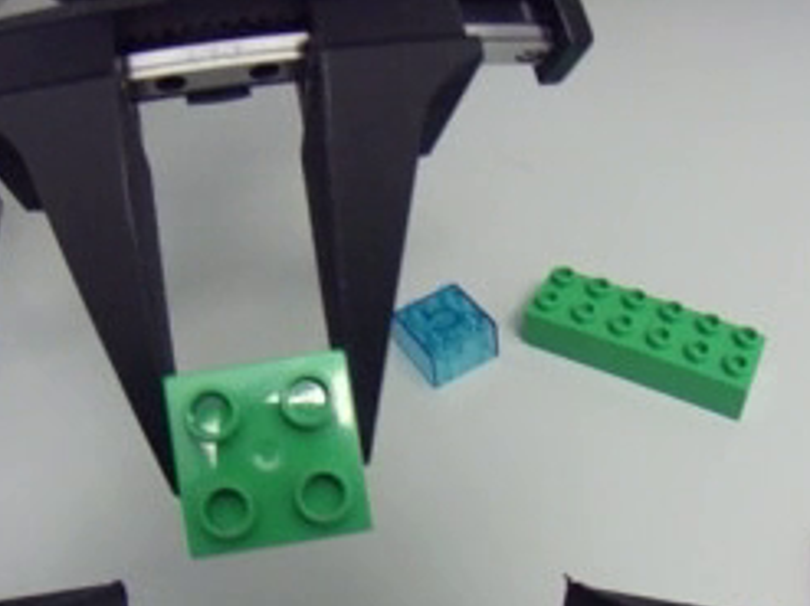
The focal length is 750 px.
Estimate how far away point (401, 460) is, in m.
0.280
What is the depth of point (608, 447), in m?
0.266
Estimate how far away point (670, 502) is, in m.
0.245
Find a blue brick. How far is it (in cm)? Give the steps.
Position in the image: (444, 332)
Edge pixels: (426, 295), (464, 371)
Size in the image = sqrt((464 - 426)^2 + (371 - 295)^2) = 85 px
Actual size ≈ 3.5 cm
Depth = focal length * actual size / size in the image = 750 * 3.5 / 85 = 30.9 cm
